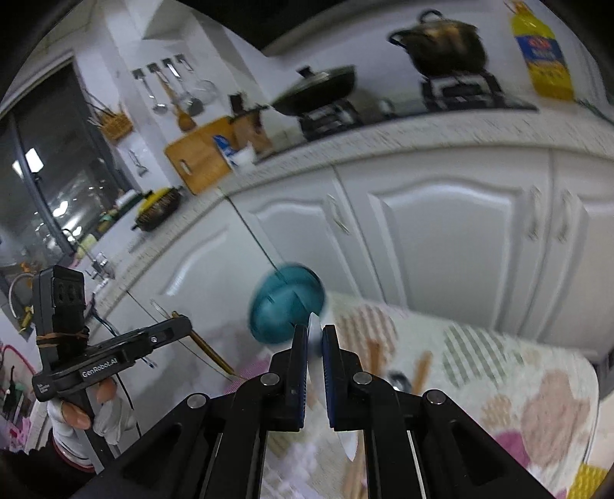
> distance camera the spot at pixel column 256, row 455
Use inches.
2.0 in, roughly.
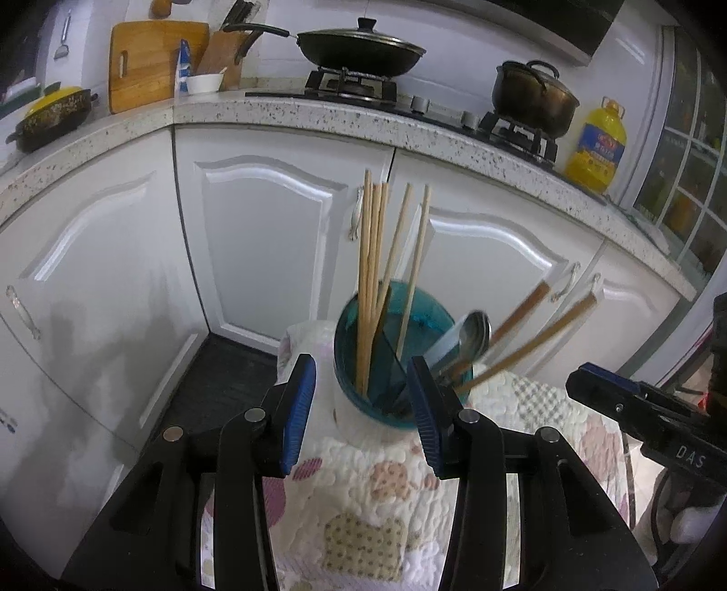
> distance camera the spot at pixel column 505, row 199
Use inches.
15.7 in, roughly.
